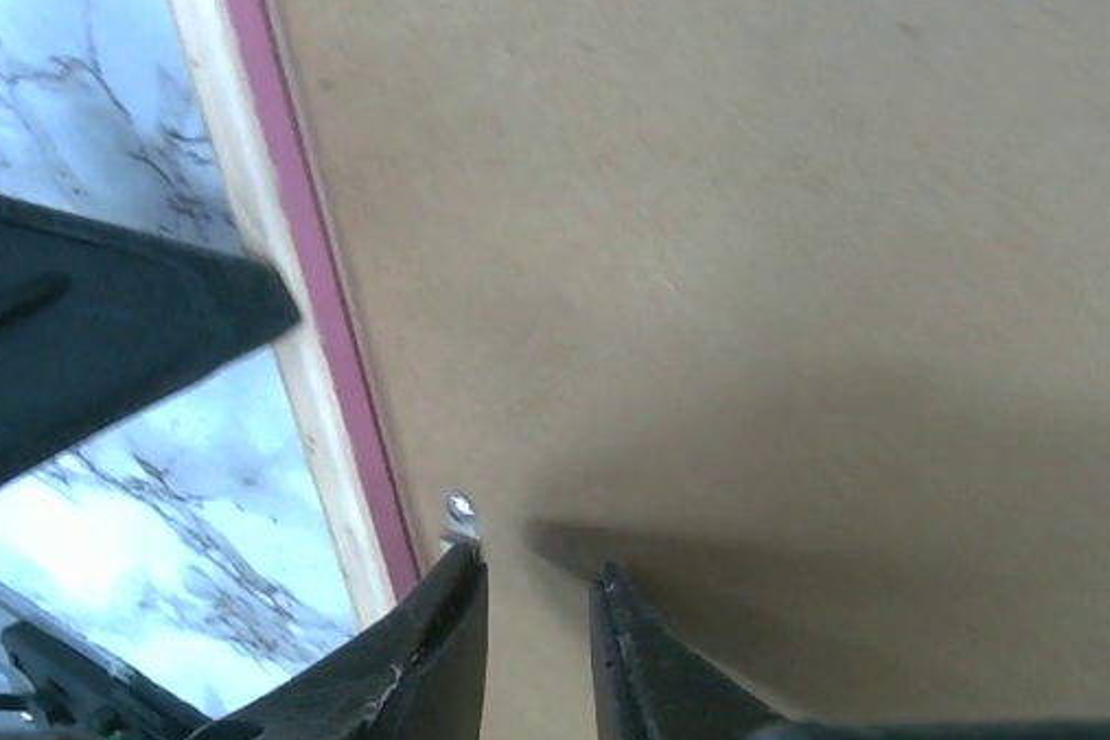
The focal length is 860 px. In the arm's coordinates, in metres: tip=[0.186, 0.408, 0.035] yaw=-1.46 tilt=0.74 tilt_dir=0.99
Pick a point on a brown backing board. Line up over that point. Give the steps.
Brown backing board: at (804, 279)
Where the gripper would land: (569, 560)
Offset right in the image ≈ 0.039 m
Offset up in the image ≈ 0.055 m
Image right, in the arm's axes = (cos(yaw), sin(yaw)) = (cos(-1.46), sin(-1.46)) = (0.111, -0.994)
Image up, in the arm's axes = (-sin(yaw), cos(yaw)) = (0.994, 0.111)
Move = offset right * image right + offset up * image up = 0.039 * (0.111, -0.994) + 0.055 * (0.994, 0.111) = (0.059, -0.033) m
New position = tip + move = (0.186, 0.408) + (0.059, -0.033) = (0.245, 0.375) m
Distance to move = sqrt(0.059^2 + (-0.033)^2) = 0.068 m
Already lined up (within 0.02 m)? 0.068 >= 0.02, so no
